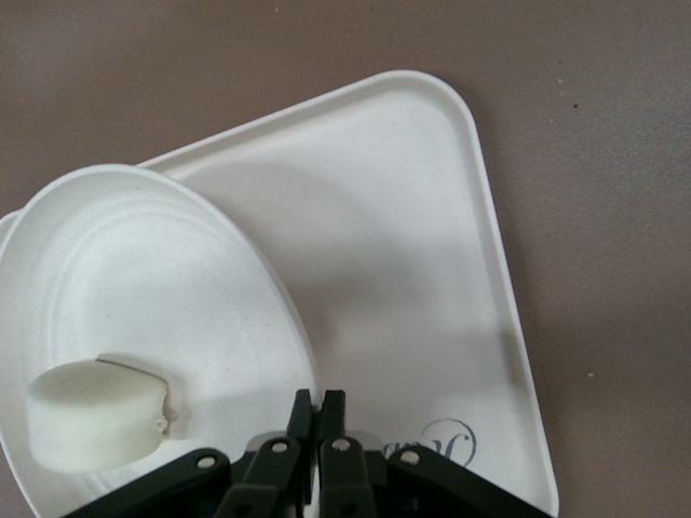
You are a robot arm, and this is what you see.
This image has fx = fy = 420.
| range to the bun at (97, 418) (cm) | 16.6 |
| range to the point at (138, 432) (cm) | 17.8 |
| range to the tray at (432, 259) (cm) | 19.0 |
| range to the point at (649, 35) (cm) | 16.0 |
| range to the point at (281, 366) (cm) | 17.8 |
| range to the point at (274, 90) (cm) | 20.9 |
